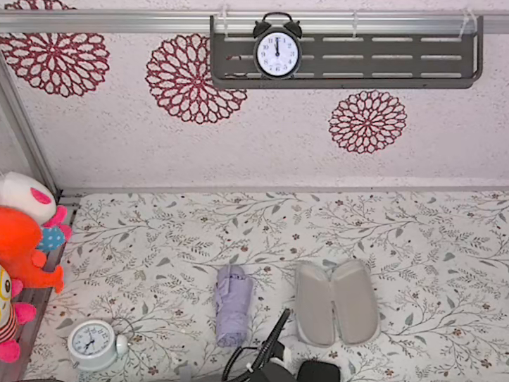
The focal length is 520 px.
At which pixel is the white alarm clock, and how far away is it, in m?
(93, 344), 0.946 m
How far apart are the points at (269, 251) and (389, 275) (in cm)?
25.8
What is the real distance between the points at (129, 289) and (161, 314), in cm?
9.4
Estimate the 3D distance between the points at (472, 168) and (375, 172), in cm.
23.1
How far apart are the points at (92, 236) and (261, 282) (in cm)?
39.8
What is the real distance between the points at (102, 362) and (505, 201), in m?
0.946
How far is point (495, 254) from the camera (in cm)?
112.9
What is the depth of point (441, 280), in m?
1.083
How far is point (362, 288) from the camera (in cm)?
104.5
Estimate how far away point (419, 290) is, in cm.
106.8
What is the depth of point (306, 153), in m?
1.219
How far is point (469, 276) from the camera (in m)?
1.094
